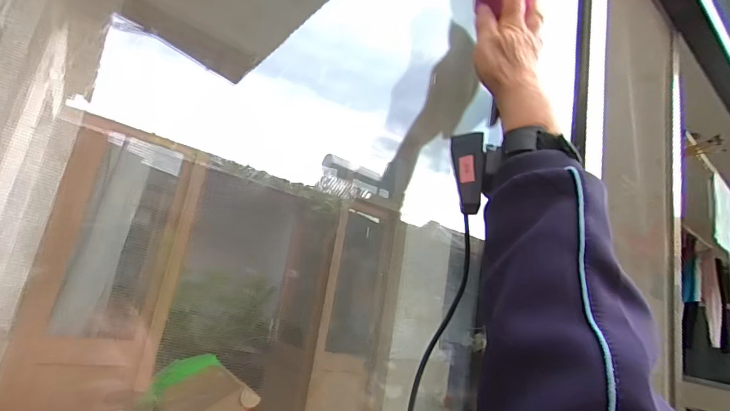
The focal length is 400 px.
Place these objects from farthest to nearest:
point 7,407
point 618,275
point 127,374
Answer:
point 127,374 → point 7,407 → point 618,275

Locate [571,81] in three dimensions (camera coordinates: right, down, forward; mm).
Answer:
(307, -183, 591)

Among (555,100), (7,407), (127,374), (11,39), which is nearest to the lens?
(555,100)

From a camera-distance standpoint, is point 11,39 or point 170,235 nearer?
point 11,39

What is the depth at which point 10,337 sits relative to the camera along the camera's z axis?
2.09 m

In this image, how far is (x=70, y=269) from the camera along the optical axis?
2265 mm

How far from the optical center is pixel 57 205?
2252mm

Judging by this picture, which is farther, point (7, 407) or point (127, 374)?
point (127, 374)

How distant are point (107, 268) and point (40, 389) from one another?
69.0cm

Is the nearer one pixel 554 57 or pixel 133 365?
pixel 554 57

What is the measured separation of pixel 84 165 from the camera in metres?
2.34

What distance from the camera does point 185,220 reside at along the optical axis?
2.69m

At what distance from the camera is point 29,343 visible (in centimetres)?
211.2

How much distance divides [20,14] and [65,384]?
6.262 ft

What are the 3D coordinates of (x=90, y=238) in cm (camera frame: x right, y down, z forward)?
(-161.4, 19.5, 234.0)

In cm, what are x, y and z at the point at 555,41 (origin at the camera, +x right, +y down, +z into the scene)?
(31.3, -26.9, 65.2)

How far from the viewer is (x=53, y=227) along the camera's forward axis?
2.23m

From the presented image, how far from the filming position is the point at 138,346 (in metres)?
2.46

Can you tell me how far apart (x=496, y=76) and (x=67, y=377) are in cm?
278.0

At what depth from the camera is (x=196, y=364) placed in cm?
181.9

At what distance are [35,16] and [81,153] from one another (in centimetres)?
73.5

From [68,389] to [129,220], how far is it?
0.99 meters

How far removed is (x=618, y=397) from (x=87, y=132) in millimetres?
2785
